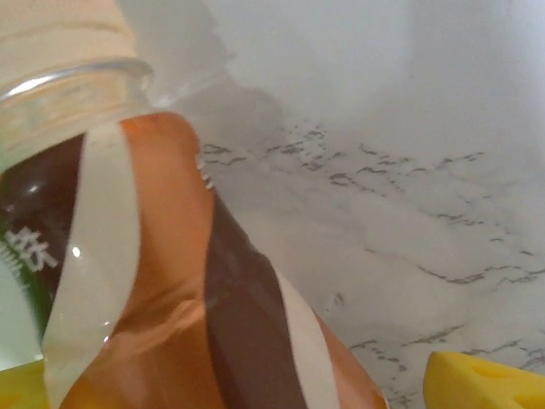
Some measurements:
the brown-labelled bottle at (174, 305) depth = 5.7 centimetres
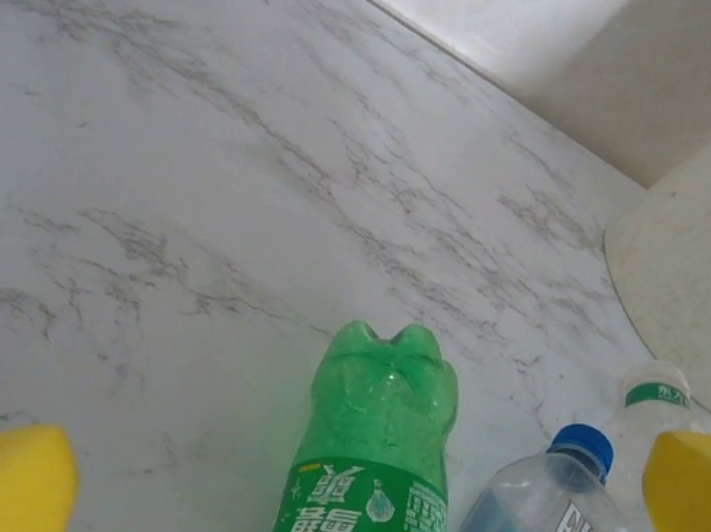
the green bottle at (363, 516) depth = 17.6 centimetres
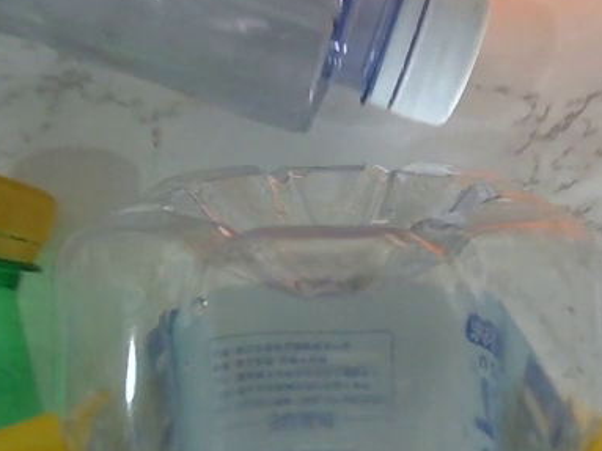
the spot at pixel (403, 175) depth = 16.3 centimetres
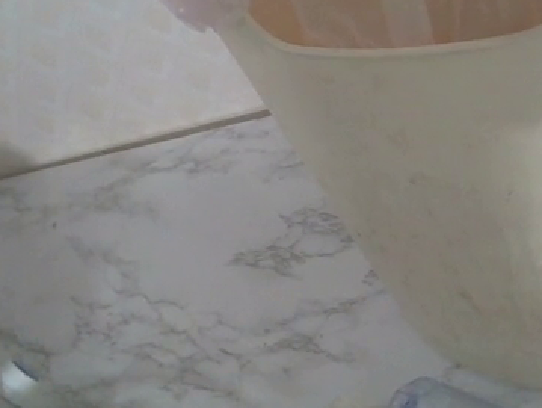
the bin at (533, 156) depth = 16.2 centimetres
